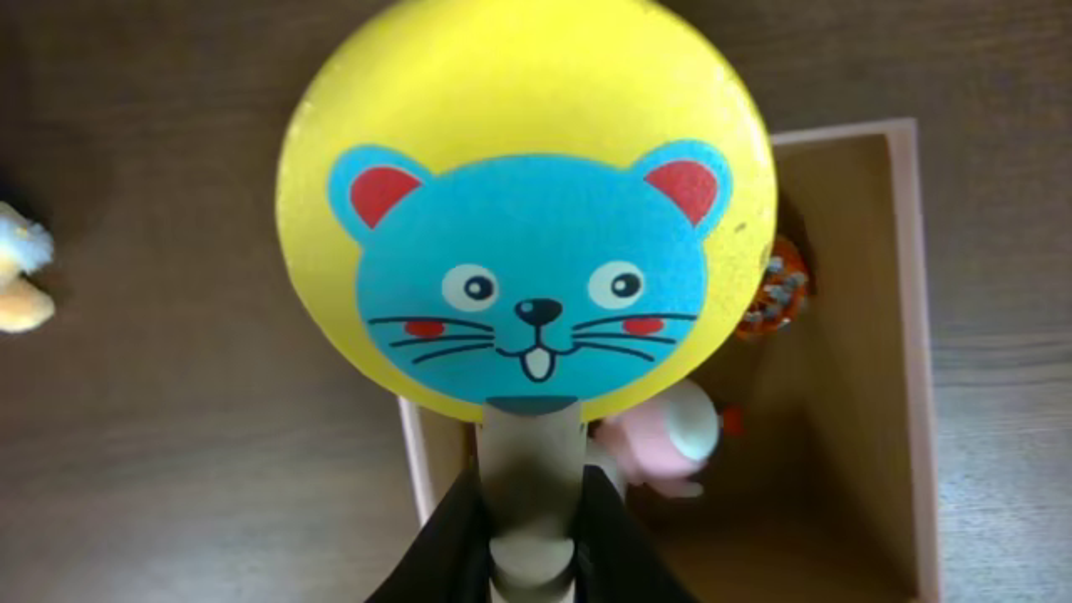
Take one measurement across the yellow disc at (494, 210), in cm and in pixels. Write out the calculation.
Actual span ~ 6.7 cm
Edge pixels: (277, 210), (773, 210)
Span in pixels = 773 - 277 = 496 px
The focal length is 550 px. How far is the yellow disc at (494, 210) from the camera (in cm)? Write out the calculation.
Depth = focal length * actual span / span in pixels = 550 * 6.7 / 496 = 7.4 cm
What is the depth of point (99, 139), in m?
0.289
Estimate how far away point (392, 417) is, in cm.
30.0
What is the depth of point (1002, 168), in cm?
28.1
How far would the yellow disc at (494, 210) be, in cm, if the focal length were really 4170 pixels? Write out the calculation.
Depth = focal length * actual span / span in pixels = 4170 * 6.7 / 496 = 56.3 cm
